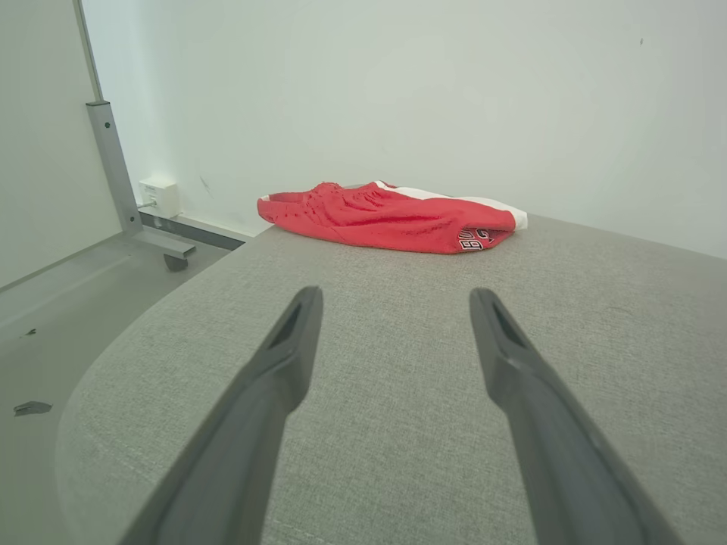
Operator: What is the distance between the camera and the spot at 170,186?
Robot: 987 mm
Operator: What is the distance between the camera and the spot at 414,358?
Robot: 261 mm
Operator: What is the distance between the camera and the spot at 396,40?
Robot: 658 mm
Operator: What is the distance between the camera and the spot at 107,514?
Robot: 189 mm
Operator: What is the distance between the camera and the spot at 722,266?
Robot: 396 mm
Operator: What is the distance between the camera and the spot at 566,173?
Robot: 645 mm
